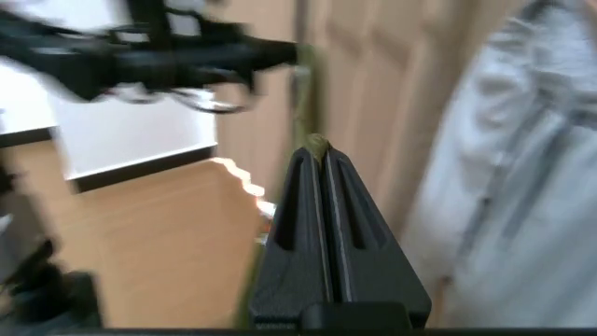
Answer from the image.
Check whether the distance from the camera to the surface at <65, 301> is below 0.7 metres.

Yes.

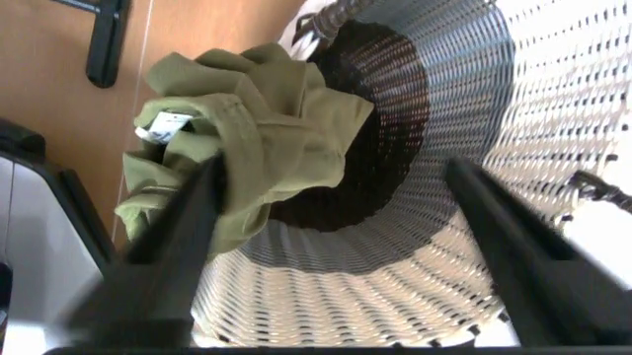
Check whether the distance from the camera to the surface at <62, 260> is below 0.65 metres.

Yes.

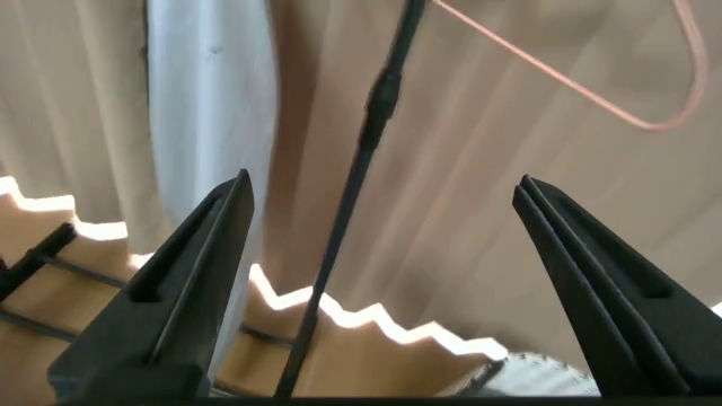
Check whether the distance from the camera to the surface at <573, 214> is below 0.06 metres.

No.

